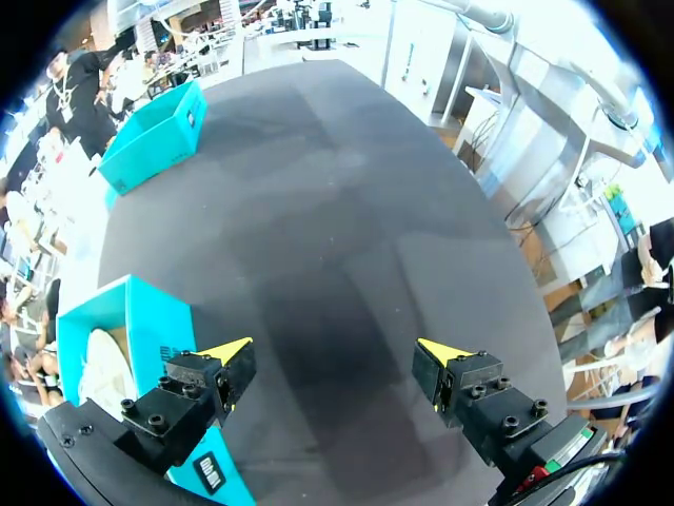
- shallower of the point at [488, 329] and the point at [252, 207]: The point at [488, 329]
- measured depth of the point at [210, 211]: 385mm
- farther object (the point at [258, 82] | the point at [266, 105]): The point at [258, 82]
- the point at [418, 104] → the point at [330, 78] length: 1838mm
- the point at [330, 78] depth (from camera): 664mm
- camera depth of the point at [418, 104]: 1905mm
